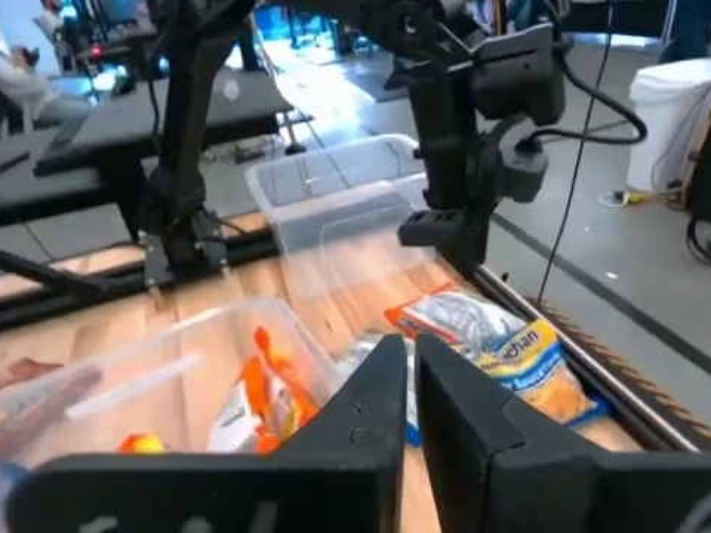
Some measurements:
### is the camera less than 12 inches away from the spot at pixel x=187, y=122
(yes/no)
No

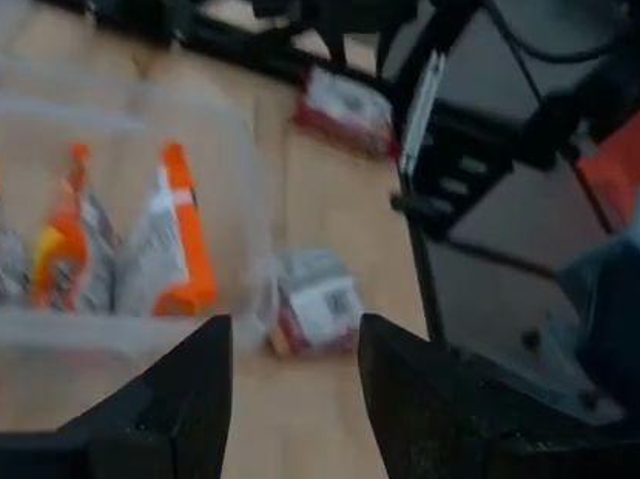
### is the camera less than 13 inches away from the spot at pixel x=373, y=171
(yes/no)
No

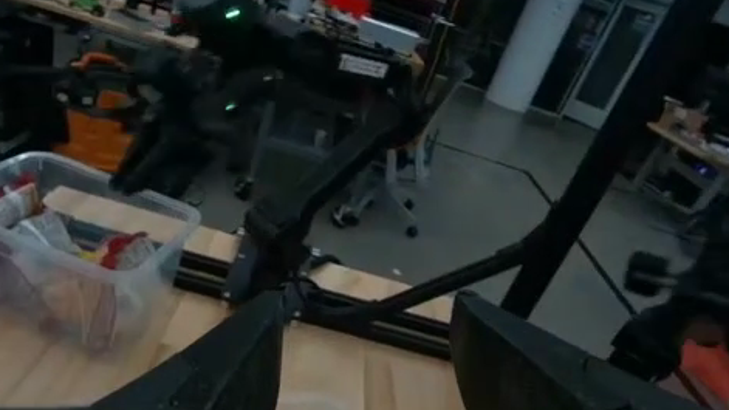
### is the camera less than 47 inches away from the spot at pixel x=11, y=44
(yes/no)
No

